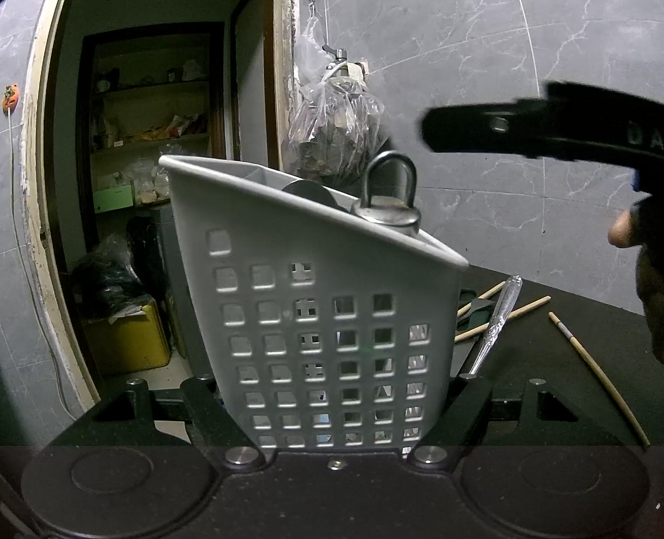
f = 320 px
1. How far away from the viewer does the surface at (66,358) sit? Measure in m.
Roughly 0.62 meters
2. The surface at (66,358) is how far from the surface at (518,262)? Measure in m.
Roughly 1.08 meters
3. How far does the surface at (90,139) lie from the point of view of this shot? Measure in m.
Roughly 1.42 meters
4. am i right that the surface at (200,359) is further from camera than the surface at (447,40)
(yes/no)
Yes
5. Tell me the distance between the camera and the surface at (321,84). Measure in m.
Roughly 0.62 meters
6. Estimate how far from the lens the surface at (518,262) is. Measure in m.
Roughly 0.50 meters
